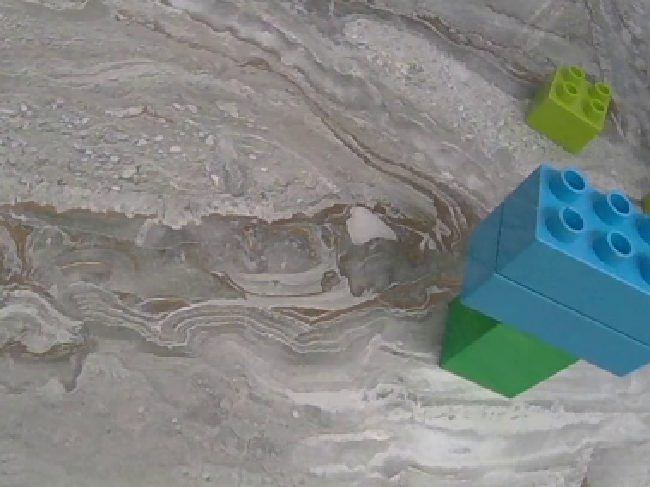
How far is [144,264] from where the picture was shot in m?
0.228

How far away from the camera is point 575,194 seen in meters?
0.206

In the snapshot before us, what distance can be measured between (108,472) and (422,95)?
23.4 cm

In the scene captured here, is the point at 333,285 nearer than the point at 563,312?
No

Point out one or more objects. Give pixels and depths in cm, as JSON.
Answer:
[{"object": "green brick", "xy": [503, 350], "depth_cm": 23.8}]

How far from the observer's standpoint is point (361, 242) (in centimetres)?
27.2

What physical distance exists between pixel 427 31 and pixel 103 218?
0.216m

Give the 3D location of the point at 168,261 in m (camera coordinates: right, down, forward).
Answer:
(-0.055, 0.006, 0.233)

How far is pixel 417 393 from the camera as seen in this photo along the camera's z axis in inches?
9.60

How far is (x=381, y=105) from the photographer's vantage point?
32.4 cm

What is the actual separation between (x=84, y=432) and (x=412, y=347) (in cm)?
12.3

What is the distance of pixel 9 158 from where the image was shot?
230 millimetres

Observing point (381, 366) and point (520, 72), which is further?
point (520, 72)

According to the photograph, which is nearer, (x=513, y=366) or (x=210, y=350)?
(x=210, y=350)

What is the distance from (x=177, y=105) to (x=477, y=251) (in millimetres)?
133

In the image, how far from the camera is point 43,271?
212 millimetres

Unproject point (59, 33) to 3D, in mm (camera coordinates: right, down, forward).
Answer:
(-107, -85, 270)

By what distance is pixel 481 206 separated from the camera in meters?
0.312
